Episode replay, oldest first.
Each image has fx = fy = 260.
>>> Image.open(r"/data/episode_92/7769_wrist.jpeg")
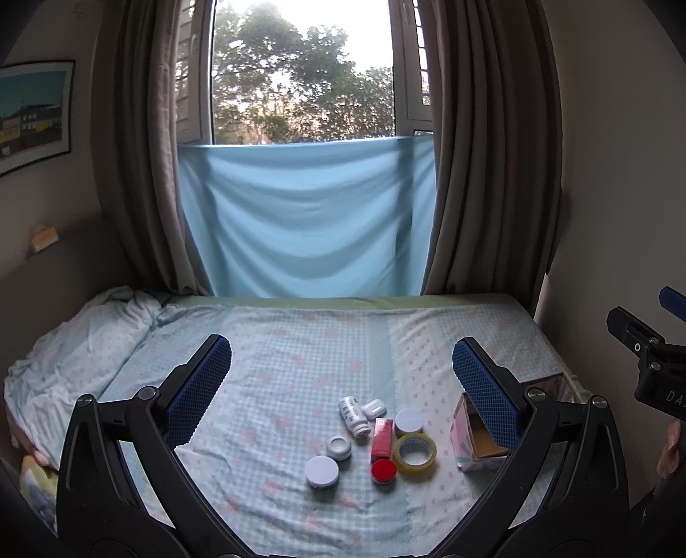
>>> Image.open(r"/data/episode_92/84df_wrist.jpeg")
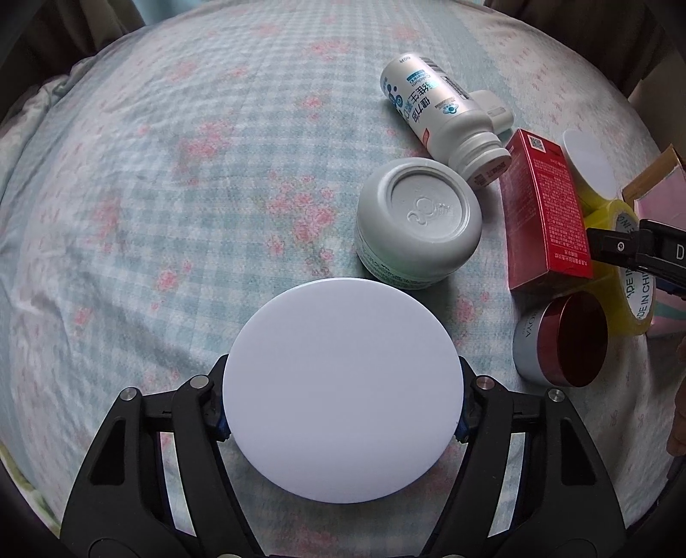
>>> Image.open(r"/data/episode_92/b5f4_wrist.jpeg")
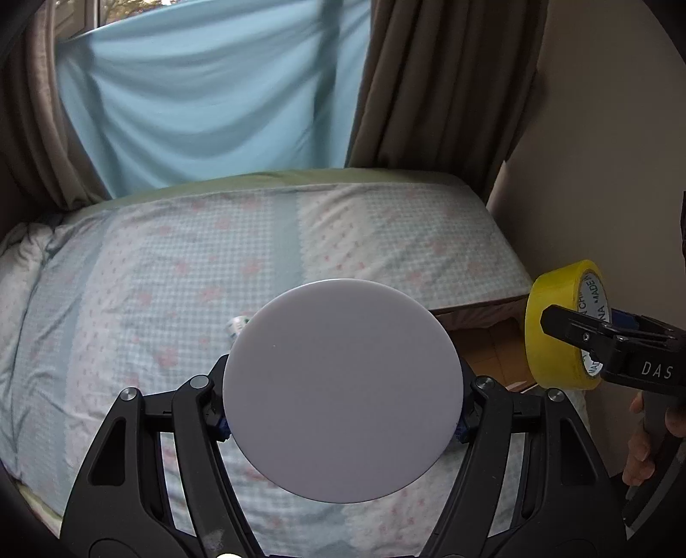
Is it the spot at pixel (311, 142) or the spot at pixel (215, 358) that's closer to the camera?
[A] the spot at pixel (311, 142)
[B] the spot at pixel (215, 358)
[B] the spot at pixel (215, 358)

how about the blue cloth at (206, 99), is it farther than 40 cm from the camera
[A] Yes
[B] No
[A] Yes

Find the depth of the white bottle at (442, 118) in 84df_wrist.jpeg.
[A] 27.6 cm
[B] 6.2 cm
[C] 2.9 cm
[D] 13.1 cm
[D] 13.1 cm

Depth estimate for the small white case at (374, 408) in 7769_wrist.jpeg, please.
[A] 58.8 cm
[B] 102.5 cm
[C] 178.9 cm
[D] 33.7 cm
[A] 58.8 cm

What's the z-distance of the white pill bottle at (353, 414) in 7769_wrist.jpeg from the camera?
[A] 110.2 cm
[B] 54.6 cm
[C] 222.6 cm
[B] 54.6 cm

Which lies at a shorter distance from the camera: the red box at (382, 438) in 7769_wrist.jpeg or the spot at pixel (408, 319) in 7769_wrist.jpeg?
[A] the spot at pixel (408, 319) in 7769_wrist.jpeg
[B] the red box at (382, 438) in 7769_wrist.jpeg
[B] the red box at (382, 438) in 7769_wrist.jpeg

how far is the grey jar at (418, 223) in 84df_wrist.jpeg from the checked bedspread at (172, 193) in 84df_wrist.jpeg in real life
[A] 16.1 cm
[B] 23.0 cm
[A] 16.1 cm

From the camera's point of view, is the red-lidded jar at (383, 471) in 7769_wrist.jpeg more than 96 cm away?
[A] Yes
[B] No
[B] No

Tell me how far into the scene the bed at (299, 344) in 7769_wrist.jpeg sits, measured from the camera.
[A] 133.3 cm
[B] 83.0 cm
[B] 83.0 cm

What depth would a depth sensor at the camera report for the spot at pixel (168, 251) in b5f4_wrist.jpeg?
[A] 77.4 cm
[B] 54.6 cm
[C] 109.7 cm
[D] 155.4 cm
[B] 54.6 cm

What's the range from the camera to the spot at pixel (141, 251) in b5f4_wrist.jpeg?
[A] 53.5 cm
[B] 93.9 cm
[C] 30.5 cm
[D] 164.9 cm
[A] 53.5 cm

